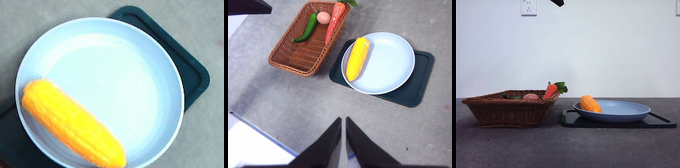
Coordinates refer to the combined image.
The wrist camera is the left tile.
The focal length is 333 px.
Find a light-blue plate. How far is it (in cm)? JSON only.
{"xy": [123, 68], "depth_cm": 43.9}
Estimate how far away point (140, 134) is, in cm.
41.4
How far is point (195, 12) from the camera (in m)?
0.49
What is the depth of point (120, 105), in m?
0.42
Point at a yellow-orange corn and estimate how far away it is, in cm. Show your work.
Location: (73, 124)
Edges: (26, 85), (122, 167)
Apparent size = sqrt((122 - 26)^2 + (167 - 85)^2) = 126 px
Physical size ≈ 14.1 cm
Depth = focal length * physical size / apparent size = 333 * 14.1 / 126 = 37.3 cm
